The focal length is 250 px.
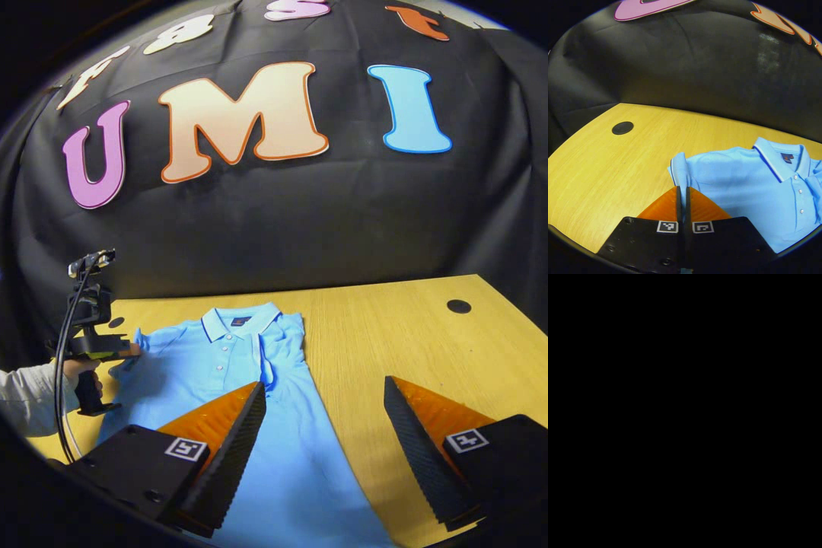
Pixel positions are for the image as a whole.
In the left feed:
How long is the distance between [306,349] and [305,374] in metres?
0.069

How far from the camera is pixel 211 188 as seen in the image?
1.581 feet

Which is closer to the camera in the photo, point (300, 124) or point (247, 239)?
point (300, 124)

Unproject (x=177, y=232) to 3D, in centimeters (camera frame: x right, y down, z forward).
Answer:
(-23.4, -11.1, 54.4)

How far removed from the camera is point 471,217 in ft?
1.469

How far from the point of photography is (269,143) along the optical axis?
0.427 metres

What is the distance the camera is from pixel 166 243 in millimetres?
564

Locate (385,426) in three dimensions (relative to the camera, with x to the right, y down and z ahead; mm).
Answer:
(127, 217, 221)

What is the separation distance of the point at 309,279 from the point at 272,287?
96 mm

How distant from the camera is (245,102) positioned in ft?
1.266

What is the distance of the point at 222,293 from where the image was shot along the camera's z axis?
2.092 ft

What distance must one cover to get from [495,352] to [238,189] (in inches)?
23.78

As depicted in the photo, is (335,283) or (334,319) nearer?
(334,319)

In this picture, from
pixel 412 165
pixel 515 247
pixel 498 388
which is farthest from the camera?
pixel 515 247

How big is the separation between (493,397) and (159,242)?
0.750 metres

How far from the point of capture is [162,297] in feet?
2.214

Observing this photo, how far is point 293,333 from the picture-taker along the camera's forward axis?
42.8cm
